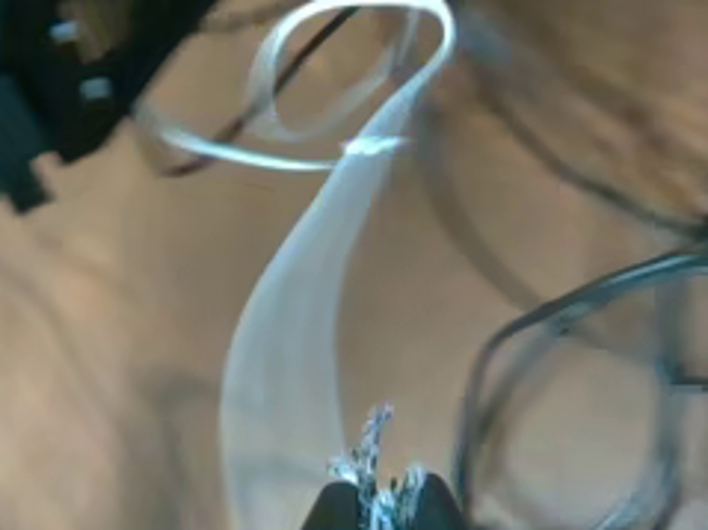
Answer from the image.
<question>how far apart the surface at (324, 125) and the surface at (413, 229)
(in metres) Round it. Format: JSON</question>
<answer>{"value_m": 0.10}</answer>
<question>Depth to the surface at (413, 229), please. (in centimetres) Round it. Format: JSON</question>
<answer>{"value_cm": 49}</answer>
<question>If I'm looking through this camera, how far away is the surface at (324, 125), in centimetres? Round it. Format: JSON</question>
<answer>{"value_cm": 56}</answer>
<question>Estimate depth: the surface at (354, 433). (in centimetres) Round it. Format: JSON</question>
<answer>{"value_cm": 49}</answer>
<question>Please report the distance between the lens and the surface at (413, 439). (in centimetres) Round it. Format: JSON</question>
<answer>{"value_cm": 46}</answer>
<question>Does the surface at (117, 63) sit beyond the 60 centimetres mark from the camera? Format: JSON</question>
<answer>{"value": false}</answer>
